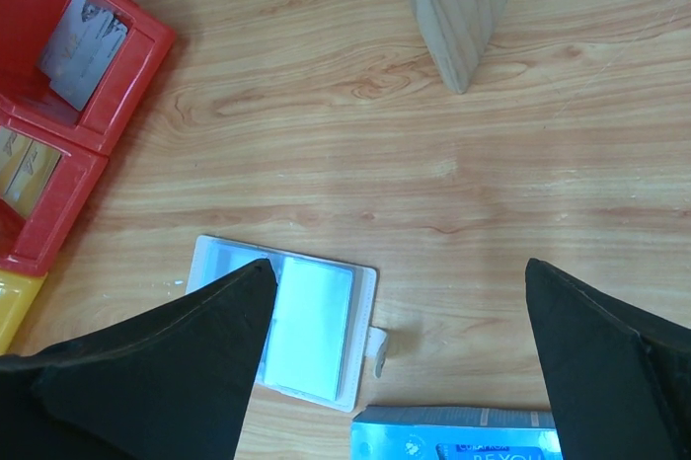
Query: how far forward must the claw go to be level with the yellow bin at (x=12, y=289)
A. 4.7 centimetres
B. 9.8 centimetres
Result: B.
Query: Measure the sideways offset of the yellow bin at (x=12, y=289) from the jaws.
A. left: 32.1 centimetres
B. right: 32.1 centimetres
Result: A.
